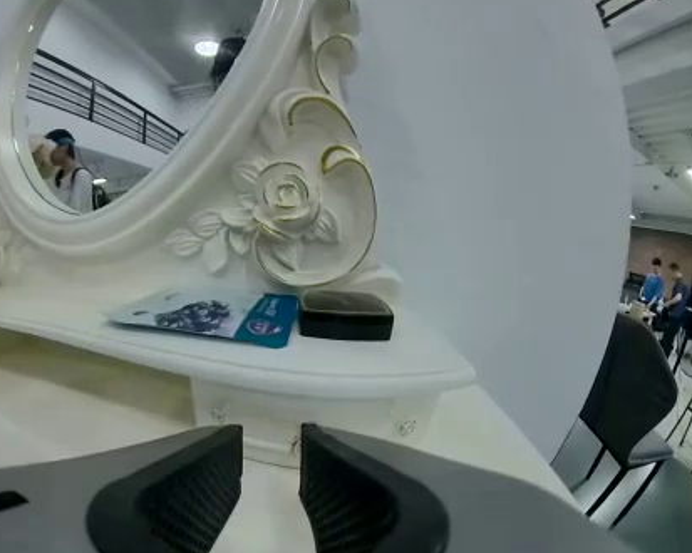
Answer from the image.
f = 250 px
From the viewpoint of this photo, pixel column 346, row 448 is 8.4 centimetres away.
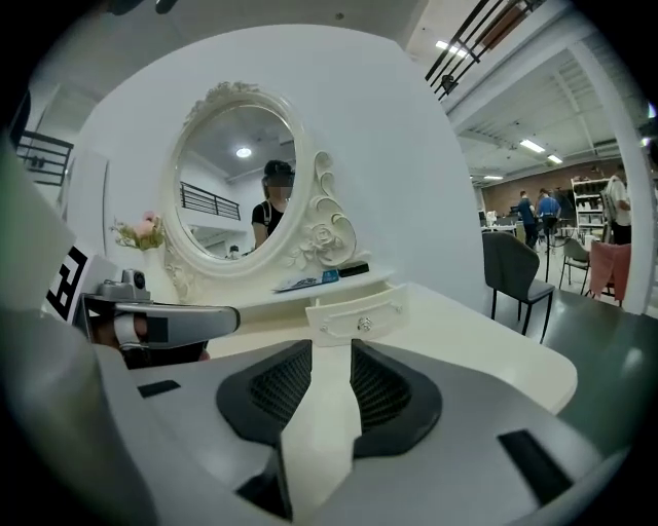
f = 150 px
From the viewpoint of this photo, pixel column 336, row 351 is 22.7 centimetres away.
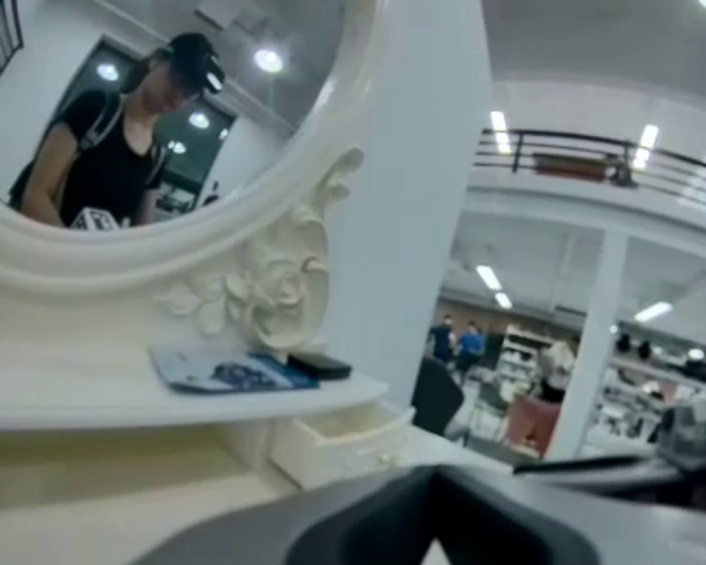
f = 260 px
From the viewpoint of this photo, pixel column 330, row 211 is 40.4 centimetres away.
